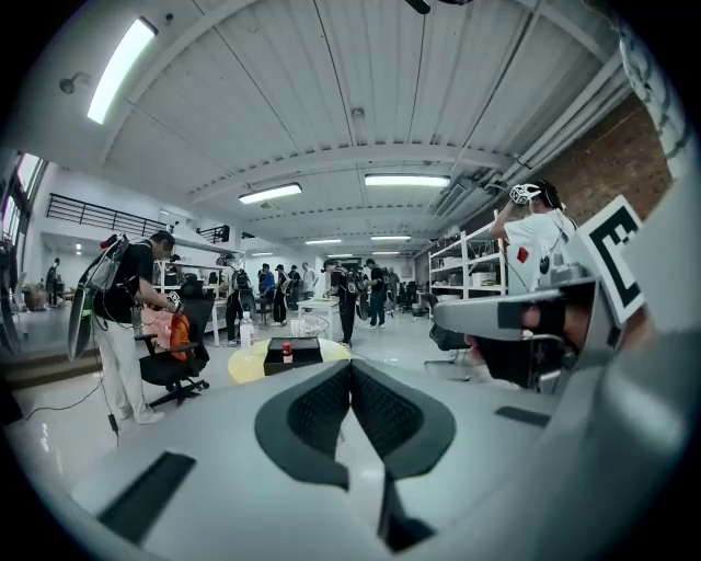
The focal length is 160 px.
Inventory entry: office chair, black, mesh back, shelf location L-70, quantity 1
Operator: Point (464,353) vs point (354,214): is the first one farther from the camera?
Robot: no
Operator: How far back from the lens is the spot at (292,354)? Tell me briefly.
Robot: Depth: 0.70m.
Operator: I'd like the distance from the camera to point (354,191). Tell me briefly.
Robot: Point (354,191) sits about 3.04m away.
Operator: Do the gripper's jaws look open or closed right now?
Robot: Closed, with the tips together
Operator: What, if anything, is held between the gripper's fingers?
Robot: Nothing
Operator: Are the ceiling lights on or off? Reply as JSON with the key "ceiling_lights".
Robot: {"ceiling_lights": "on"}
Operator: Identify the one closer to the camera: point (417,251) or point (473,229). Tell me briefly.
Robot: Point (473,229).
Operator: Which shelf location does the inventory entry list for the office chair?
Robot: L-70
